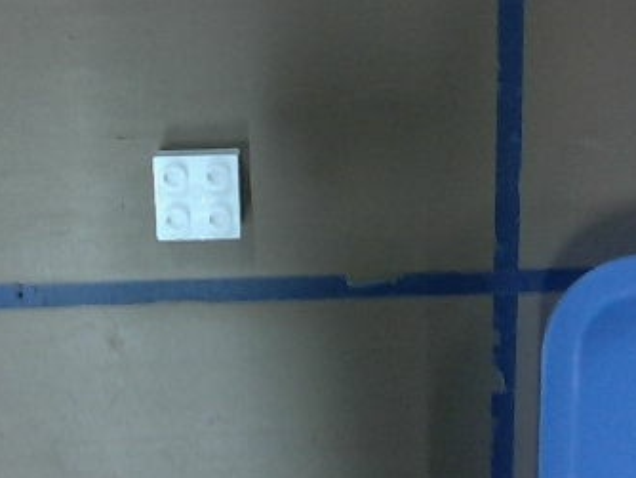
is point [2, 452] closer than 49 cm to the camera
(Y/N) Y
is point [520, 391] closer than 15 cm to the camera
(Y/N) N
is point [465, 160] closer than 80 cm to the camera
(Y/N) Y
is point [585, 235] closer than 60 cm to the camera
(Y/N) Y
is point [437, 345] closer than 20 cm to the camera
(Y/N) N
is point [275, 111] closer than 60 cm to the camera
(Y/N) Y
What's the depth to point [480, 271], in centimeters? 35.6
